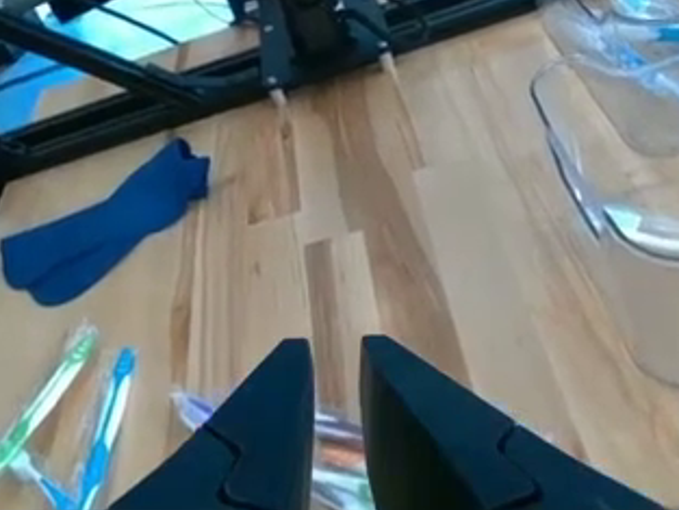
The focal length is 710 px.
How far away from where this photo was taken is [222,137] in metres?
0.652

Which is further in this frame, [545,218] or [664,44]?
[664,44]

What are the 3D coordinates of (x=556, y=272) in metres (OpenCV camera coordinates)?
(0.130, 0.010, 0.440)

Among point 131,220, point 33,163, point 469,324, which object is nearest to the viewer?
point 469,324

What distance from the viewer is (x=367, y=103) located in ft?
2.048

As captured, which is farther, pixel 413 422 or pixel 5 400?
pixel 5 400

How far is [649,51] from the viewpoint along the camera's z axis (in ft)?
1.747

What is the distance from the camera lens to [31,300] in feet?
1.842

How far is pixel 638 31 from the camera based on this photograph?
1.779ft

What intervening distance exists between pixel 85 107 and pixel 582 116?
49.5 cm

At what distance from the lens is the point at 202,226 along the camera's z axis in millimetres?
567

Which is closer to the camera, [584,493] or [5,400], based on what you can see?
[584,493]

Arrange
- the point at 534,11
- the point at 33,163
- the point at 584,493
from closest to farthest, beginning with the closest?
the point at 584,493 < the point at 534,11 < the point at 33,163

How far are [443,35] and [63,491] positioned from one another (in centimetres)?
50.1

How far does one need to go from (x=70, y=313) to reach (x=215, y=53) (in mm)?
371

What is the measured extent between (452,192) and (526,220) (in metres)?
0.062

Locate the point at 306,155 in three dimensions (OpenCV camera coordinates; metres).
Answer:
(-0.029, -0.085, 0.594)

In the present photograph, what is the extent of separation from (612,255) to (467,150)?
148mm

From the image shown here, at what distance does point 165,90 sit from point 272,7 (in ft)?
0.526

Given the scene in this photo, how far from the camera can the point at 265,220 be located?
55.0 centimetres

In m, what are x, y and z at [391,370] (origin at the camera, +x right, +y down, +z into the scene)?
(0.006, 0.015, 0.092)

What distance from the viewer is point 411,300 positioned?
1.488ft

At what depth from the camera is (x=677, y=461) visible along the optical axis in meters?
0.342
